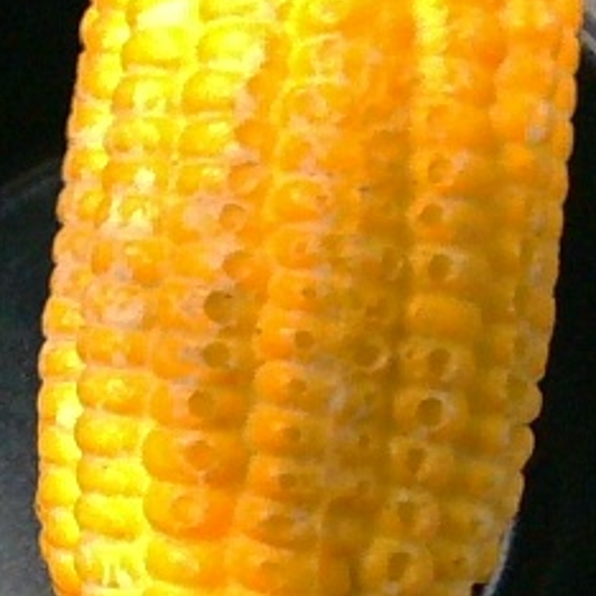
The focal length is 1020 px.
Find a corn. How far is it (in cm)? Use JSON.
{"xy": [304, 304], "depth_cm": 8.2}
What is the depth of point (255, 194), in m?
0.083
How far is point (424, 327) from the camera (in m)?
0.084
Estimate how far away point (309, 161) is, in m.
0.082
